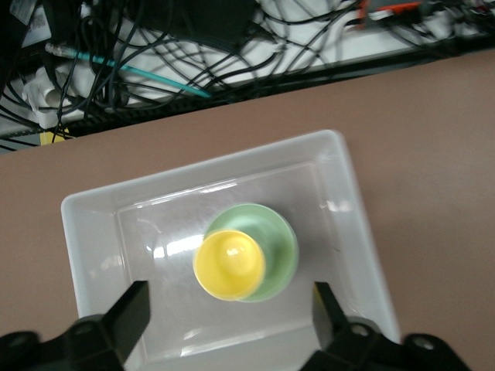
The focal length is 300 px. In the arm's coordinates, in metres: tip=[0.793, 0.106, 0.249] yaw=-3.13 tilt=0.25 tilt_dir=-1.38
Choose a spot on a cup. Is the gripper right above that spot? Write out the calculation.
Cup: at (228, 267)
Spot straight below the gripper: (247, 271)
Gap right in the image ≈ -0.020 m
Gap up in the image ≈ 0.003 m
Image right, in the arm's axes = (cos(yaw), sin(yaw)) = (cos(-3.13), sin(-3.13)) = (-1.000, -0.012)
Image up, in the arm's axes = (-sin(yaw), cos(yaw)) = (0.012, -1.000)
Move = gap right × image right + gap up × image up = -0.020 × (-1.000, -0.012) + 0.003 × (0.012, -1.000) = (0.020, -0.003) m
Goal = tip + move = (0.793, 0.106) + (0.020, -0.003) = (0.813, 0.103) m
Distance to move = √(0.020² + (-0.003)²) = 0.02022 m
Lined up (within 0.02 m)? 0.02022 ≥ 0.02, so no
